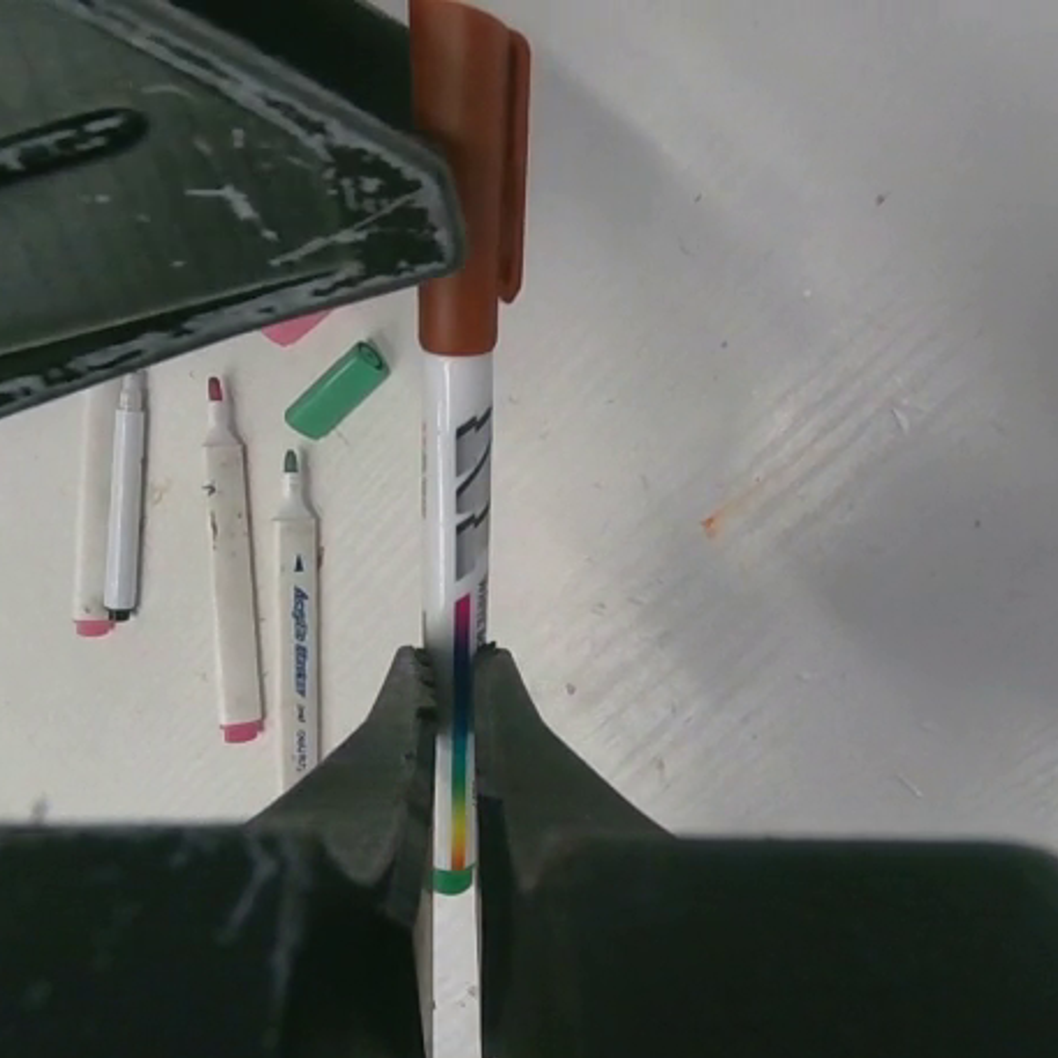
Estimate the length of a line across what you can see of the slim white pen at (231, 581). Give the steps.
Physical size ≈ 11.2 cm
Edge pixels: (219, 380), (242, 743)
Apparent size = √((242 − 219)² + (743 − 380)²) = 364 px
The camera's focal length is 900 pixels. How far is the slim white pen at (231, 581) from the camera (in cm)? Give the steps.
Distance from the camera = focal length × physical size / apparent size = 900 × 11.2 / 364 = 27.7 cm
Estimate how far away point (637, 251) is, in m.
0.211
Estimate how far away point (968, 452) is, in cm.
18.4
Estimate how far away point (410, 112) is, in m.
0.111
